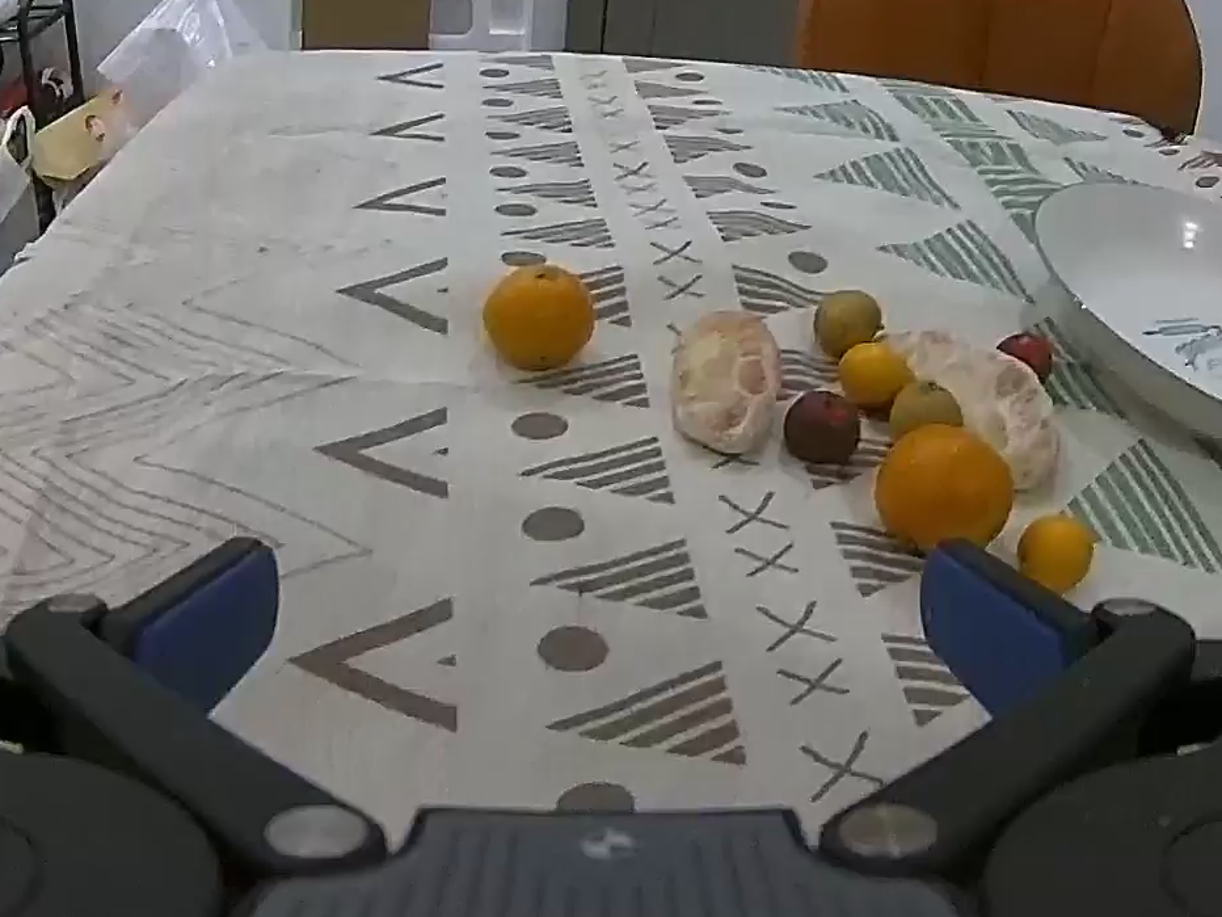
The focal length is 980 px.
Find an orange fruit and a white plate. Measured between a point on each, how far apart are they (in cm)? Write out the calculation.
Orange fruit: pixel (944, 483), depth ≈ 27.4 cm
White plate: pixel (1206, 311), depth ≈ 42.2 cm
Gap across the image ≈ 20.7 cm
Depth gap = 42.2 − 27.4 = 14.8 cm
Distance = √(gap across the image² + depth gap²) = √(20.7² + 14.8²) = 25.4 cm
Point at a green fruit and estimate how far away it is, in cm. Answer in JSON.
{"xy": [850, 318], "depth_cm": 36.6}
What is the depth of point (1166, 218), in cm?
45.3
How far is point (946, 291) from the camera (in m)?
0.41
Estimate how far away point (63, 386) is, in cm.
31.3
